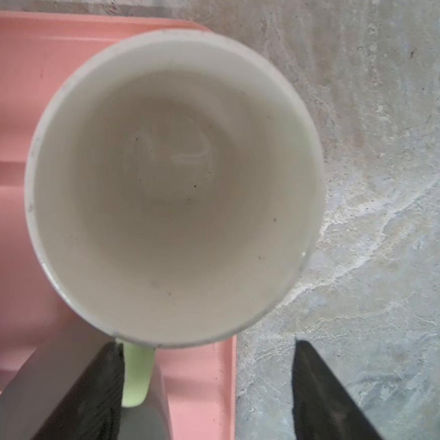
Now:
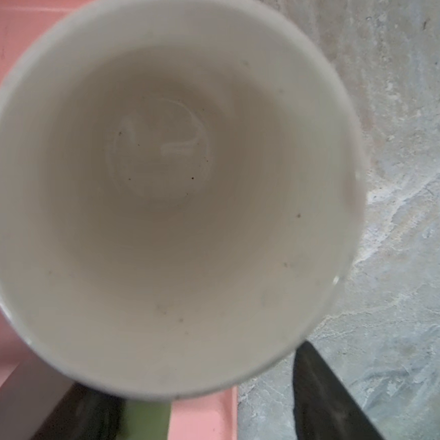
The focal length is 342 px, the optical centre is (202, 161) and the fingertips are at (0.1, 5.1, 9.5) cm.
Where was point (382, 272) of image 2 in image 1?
[374, 279]
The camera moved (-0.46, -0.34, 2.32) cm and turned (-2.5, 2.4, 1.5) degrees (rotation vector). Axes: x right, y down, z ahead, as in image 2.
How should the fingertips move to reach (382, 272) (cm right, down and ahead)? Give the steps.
Match in image 1: (374, 279)
Lens distortion: small
Without the rotation = (374, 279) rotated by (2.5, -2.4, -1.5) degrees = (357, 256)
Shift in x = 357 - 382 = -25 px
Pixels from centre = 357 - 202 = 155 px
Depth = (focal length × move right - pixels from centre × move ahead) / shift = (342 × (-0.46) - 155 × 2.32) / (-25) = (-157.32 - 359.6) / (-25) = -516.92 / (-25) = 20.7 cm
Right of the camera ≈ 10.9 cm
Down from the camera ≈ 6.3 cm
From the fingertips = (right, down, depth) - fingertips = (10.9, 6.3, 20.7) - (0.1, 5.1, 9.5) = (10.8, 1.2, 11.2) cm
Between the fingers? no
